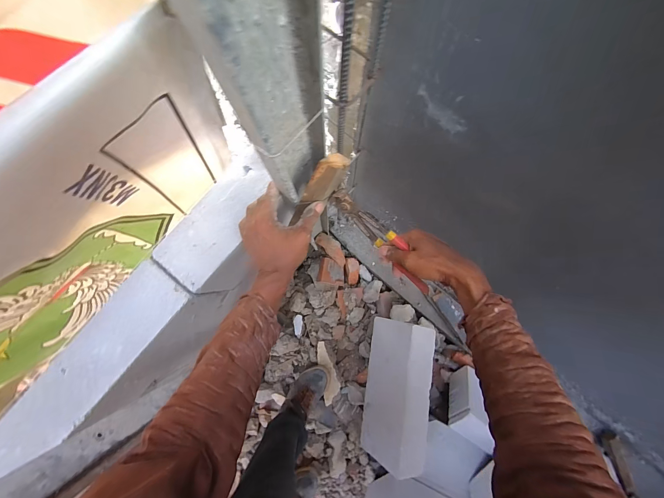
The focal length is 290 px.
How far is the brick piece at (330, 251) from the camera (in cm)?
113.6
